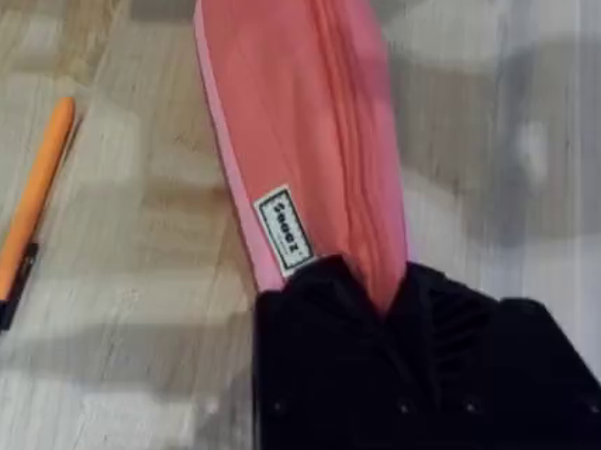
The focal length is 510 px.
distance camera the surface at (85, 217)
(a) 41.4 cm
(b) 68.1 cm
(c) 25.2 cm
(c)
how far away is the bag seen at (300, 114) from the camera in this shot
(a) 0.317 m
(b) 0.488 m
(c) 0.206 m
(c)
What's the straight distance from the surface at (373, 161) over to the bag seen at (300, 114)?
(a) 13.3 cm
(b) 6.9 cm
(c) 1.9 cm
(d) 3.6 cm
(d)
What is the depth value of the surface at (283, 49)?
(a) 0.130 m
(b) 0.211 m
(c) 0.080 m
(b)
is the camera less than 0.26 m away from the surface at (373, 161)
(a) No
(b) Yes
(b)
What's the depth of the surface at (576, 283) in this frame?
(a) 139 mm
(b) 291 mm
(b)
